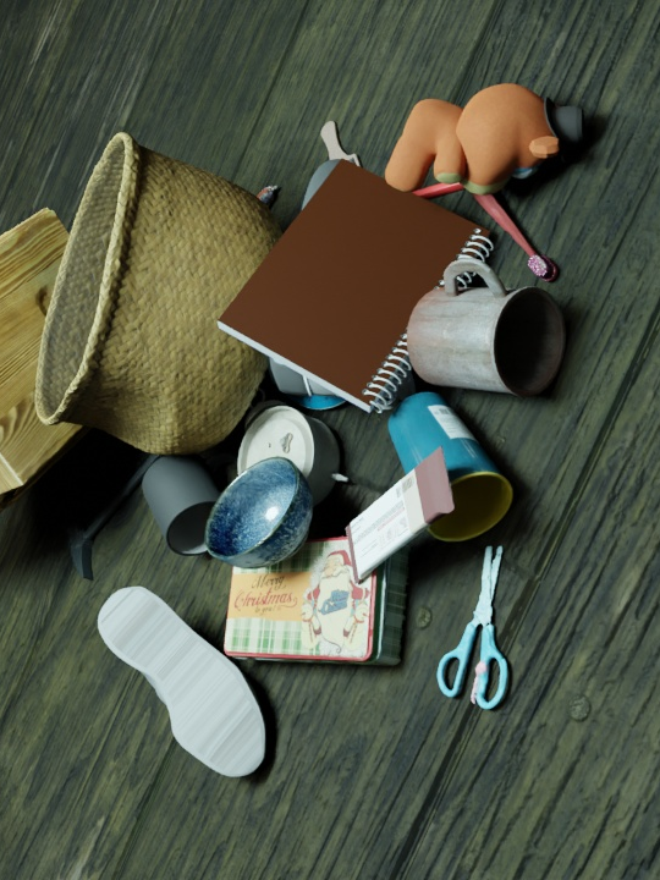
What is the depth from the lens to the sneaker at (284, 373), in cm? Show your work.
Edge pixels: (318, 166), (399, 404)
Real span parallel to the image plane ≈ 24.1 cm
Apparent span = sqrt((399 - 318)^2 + (404 - 166)^2) = 251 px
Focal length ≈ 1120 px
Distance from the camera = focal length * real span / apparent span = 1120 * 24.1 / 251 = 107.5 cm
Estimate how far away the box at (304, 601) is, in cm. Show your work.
Edge pixels: (228, 601), (406, 601)
Real span parallel to the image plane ≈ 16.8 cm
Apparent span = 406 - 228 = 178 px
Distance from the camera = focal length * real span / apparent span = 1120 * 16.8 / 178 = 105.7 cm
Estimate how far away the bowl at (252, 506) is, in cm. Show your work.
Edge pixels: (262, 459), (261, 568)
Real span parallel to the image plane ≈ 10.1 cm
Apparent span = sqrt((262 - 261)^2 + (568 - 459)^2) = 109 px
Distance from the camera = focal length * real span / apparent span = 1120 * 10.1 / 109 = 103.8 cm
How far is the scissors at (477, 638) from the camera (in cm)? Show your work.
Edge pixels: (503, 546), (442, 694)
Real span parallel to the image plane ≈ 13.3 cm
Apparent span = sqrt((503 - 442)^2 + (694 - 546)^2) = 160 px
Distance from the camera = focal length * real span / apparent span = 1120 * 13.3 / 160 = 93.1 cm
